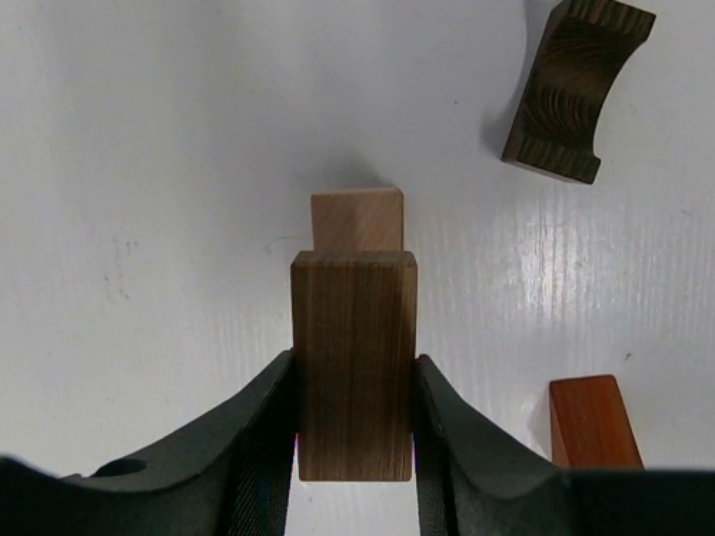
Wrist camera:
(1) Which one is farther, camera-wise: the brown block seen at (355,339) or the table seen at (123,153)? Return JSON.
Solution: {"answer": "table"}
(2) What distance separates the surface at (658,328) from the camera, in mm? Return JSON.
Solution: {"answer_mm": 236}
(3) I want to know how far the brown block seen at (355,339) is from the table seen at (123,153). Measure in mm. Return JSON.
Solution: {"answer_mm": 150}
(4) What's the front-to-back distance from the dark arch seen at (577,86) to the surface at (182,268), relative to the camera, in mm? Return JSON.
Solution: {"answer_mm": 36}
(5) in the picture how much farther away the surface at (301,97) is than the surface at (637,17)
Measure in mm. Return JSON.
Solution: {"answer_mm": 38}
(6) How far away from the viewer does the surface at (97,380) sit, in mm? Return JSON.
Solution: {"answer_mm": 252}
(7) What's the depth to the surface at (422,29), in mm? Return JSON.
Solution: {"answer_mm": 218}
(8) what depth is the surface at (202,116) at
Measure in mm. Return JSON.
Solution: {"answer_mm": 228}
